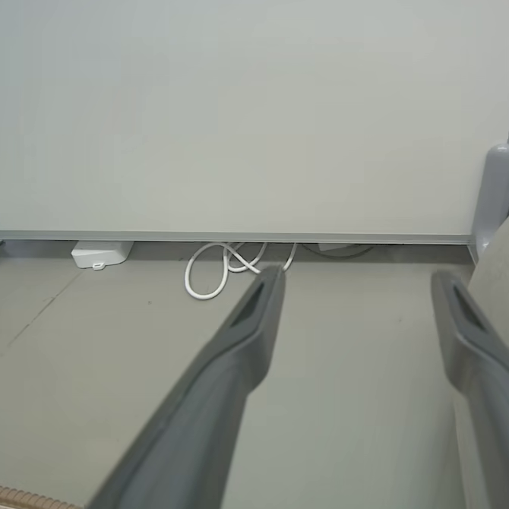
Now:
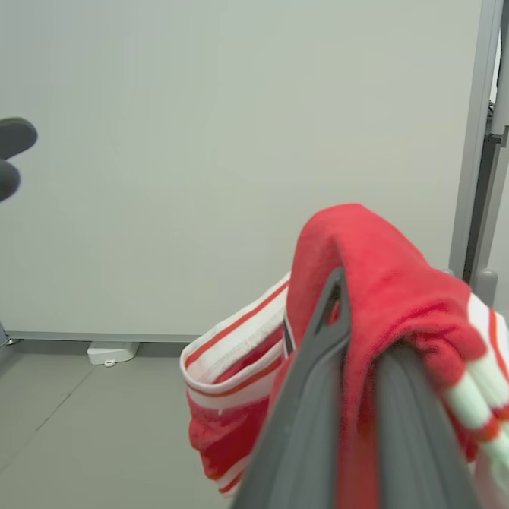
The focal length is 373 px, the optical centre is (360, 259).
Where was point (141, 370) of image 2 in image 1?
[135, 272]
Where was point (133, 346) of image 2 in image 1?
[124, 246]
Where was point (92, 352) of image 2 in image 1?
[77, 253]
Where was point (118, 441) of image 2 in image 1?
[107, 350]
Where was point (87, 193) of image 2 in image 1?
[35, 39]
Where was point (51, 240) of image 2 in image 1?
[3, 110]
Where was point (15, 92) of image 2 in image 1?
out of view
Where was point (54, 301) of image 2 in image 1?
[22, 191]
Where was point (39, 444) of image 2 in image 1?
[17, 352]
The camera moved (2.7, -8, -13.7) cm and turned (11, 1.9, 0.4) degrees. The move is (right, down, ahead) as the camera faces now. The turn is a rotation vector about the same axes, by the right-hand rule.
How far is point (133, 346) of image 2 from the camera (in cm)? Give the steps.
Same point in image 1: (124, 246)
Lens distortion: small
Corrected for the turn = (124, 246) rotated by (-11, -1.9, -0.4) degrees = (103, 320)
Parallax in x = 103 − 133 = -30 px
Pixels from centre = 103 − 360 = -257 px
Depth = (focal length × move right − pixels from centre × move ahead) / parallax = (373 × 2.7 − (-257) × (-13.7)) / (-30) = (1007.1 − 3520.9) / (-30) = -2513.8 / (-30) = 83.8 cm
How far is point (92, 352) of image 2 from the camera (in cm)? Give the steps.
Same point in image 1: (77, 253)
Lens distortion: too large to triangulate
Depth by eye ≈ 80.5 cm
